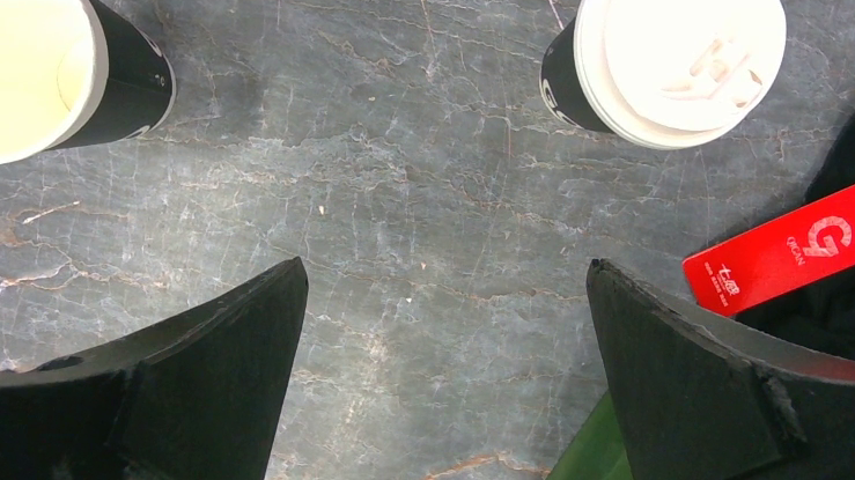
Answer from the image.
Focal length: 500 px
The arm's lateral step to align the jaws with the red tag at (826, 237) is 0.249 m right.
The image puts the red tag at a depth of 0.326 m.
